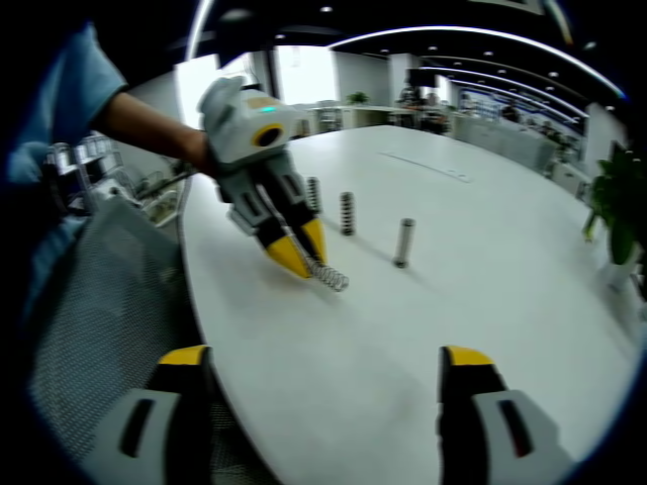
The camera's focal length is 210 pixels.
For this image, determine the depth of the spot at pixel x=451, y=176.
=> about 17.3 in
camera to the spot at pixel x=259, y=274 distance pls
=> about 9.5 in
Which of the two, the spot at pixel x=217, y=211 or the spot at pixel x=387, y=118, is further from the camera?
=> the spot at pixel x=387, y=118
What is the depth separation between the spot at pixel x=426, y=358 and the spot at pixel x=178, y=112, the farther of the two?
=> about 100.1 in
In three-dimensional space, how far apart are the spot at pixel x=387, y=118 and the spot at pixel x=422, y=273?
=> about 174.2 in
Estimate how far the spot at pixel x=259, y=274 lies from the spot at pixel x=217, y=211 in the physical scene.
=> about 8.9 in
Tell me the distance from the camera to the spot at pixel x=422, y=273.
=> about 8.7 in
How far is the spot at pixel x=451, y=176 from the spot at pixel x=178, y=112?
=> about 180.8 in
